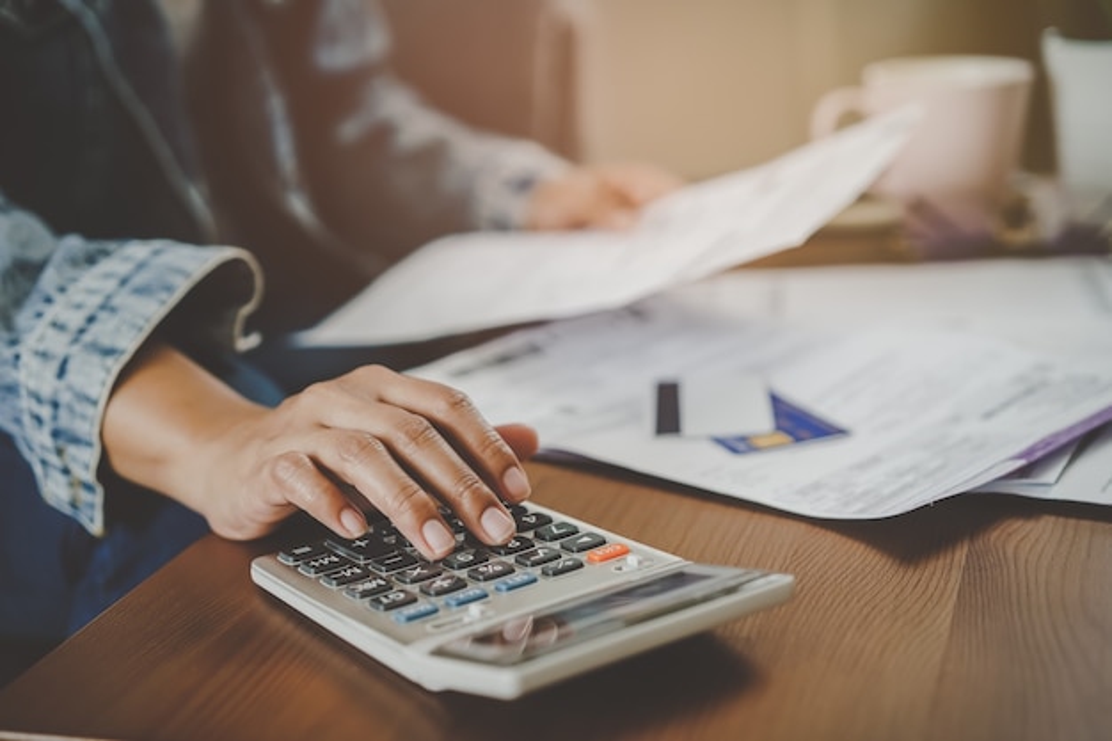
I'm wondering whether the white ceramic mug seen at column 945, row 128 is less wide than 4.4 cm. (Y/N)
Answer: N
Before I go further, how long is the white calculator? Use cm.
Answer: That's around 16.0 cm.
how big is the paper document seen at column 615, row 258 lengthwise
Use cm.
Answer: Estimated 31.6 cm.
Figure out whether the white calculator or the blue credit card is nearer the camera.
Answer: The white calculator, by the look of it.
